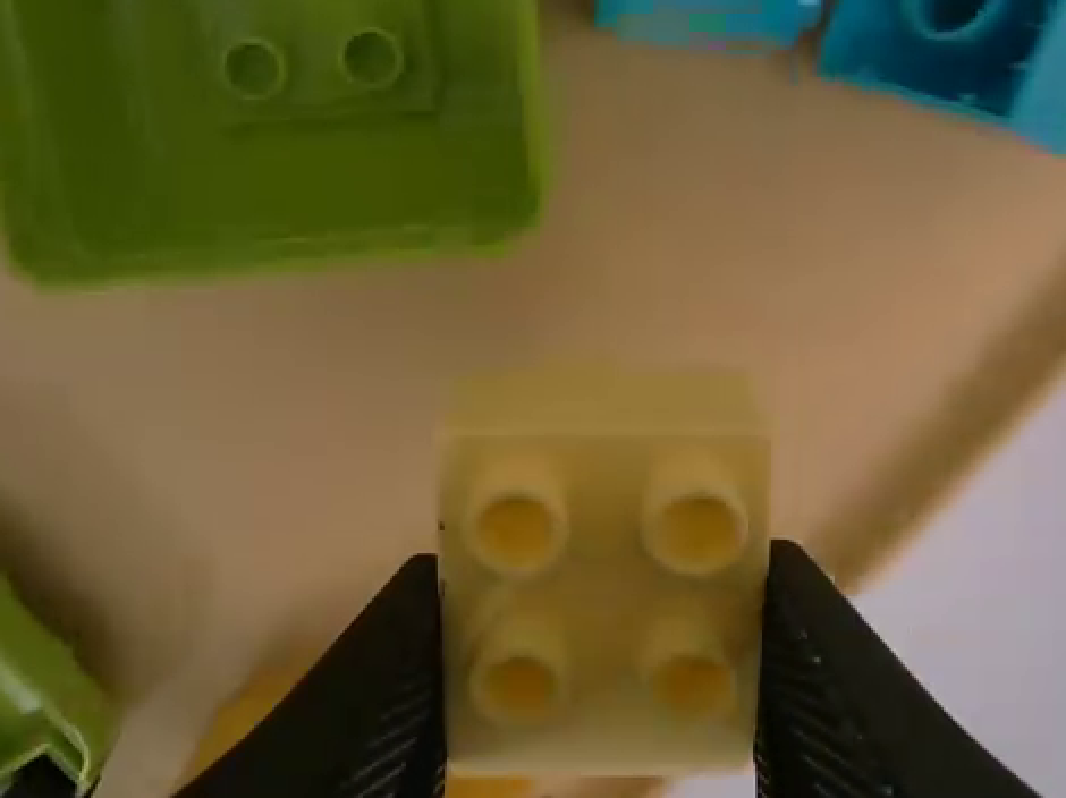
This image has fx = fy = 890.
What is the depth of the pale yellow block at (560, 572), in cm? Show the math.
True span ≈ 3.2 cm
Edges: (441, 572), (763, 572)
Span in the image = 763 - 441 = 322 px
Distance from the camera = focal length · true span / span in the image = 890 · 3.2 / 322 = 8.8 cm
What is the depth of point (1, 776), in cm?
14.8
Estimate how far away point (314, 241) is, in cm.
10.6
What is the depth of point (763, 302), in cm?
15.5
